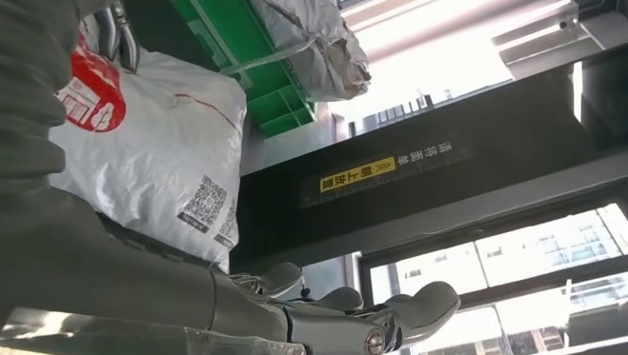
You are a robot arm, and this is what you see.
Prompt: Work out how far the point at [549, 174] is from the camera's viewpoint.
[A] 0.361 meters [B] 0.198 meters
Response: A

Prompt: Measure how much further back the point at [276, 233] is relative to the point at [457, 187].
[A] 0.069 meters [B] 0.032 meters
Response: A

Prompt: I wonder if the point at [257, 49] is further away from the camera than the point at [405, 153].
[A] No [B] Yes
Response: B

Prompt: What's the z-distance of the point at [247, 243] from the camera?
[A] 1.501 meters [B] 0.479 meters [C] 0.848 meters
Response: B

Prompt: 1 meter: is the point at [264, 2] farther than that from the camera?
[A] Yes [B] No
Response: B

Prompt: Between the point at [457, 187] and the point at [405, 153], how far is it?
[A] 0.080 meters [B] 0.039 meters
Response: A

